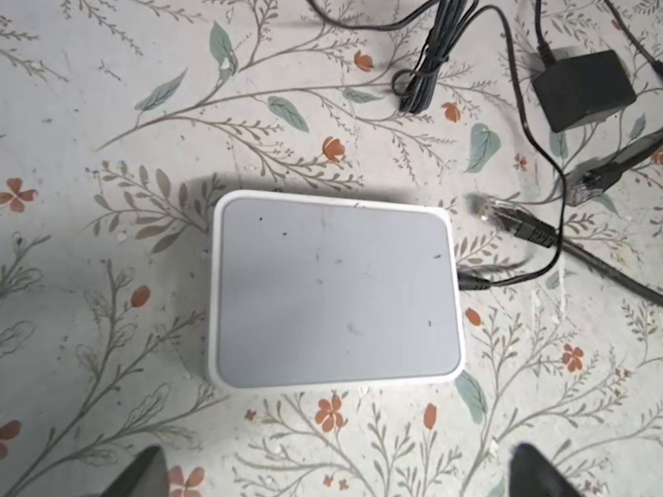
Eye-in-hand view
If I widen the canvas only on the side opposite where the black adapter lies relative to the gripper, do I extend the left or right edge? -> left
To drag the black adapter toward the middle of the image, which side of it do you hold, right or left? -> left
